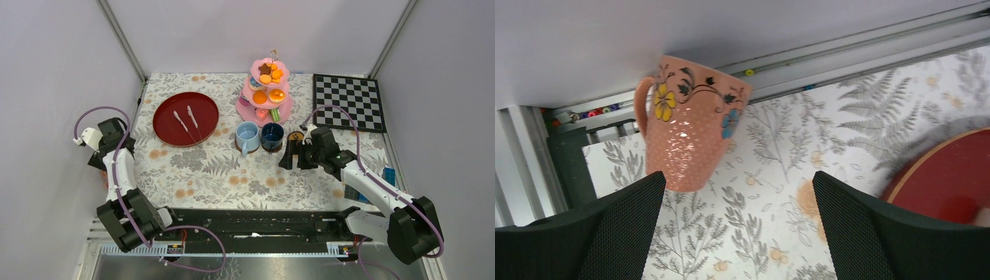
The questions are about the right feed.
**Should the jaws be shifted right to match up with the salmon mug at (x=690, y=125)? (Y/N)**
N

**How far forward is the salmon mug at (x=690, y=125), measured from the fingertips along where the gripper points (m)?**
roughly 0.049 meters

